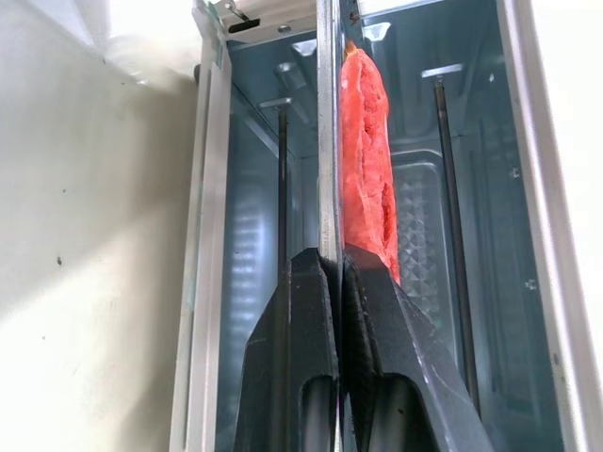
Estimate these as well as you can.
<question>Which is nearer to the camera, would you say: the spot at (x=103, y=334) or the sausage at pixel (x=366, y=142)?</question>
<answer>The nearer one is the sausage at pixel (x=366, y=142).</answer>
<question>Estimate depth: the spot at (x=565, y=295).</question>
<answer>The camera is 129 mm from the spot at (x=565, y=295).</answer>
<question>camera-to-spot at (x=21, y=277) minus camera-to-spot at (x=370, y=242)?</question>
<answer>The spot at (x=21, y=277) is farther by 74 mm.</answer>
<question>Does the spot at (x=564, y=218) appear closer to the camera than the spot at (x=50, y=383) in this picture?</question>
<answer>Yes.</answer>
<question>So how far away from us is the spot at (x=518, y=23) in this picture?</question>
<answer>Roughly 155 mm from the viewpoint.</answer>
